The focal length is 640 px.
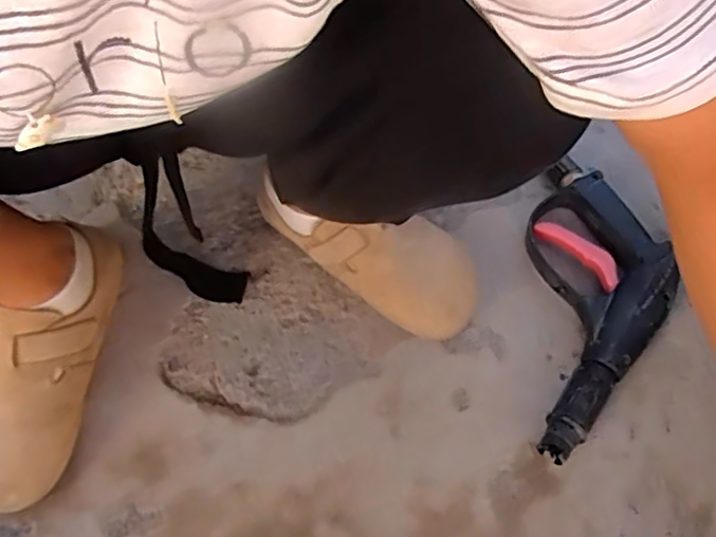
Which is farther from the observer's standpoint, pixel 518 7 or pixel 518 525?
pixel 518 525

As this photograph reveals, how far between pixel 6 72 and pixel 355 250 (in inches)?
14.93

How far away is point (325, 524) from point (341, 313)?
0.185m

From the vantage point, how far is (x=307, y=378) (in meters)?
0.572

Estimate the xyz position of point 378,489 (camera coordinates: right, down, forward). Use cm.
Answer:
(1.6, 17.9, 52.0)

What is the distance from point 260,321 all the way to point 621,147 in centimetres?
41.1

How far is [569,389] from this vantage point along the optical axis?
0.530 meters

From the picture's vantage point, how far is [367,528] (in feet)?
1.662

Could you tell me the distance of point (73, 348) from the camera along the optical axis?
535mm

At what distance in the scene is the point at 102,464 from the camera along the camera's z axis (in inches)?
21.12

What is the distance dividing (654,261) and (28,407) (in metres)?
0.540

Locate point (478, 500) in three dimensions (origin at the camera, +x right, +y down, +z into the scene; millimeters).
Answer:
(97, 187, 515)

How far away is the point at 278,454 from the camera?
21.18 inches

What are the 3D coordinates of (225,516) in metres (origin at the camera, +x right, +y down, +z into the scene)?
(-0.104, 0.195, 0.512)

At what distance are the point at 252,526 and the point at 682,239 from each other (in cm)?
37.9

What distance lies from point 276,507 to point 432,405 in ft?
0.500

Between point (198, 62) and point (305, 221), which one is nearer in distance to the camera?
point (198, 62)

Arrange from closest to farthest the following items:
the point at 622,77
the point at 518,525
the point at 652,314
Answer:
the point at 622,77
the point at 518,525
the point at 652,314

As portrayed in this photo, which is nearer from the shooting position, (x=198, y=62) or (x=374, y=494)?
(x=198, y=62)

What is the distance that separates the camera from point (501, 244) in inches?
25.05

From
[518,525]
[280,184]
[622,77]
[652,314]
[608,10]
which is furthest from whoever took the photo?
[652,314]

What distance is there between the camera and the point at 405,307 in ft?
1.842

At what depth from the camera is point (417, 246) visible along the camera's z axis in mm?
583
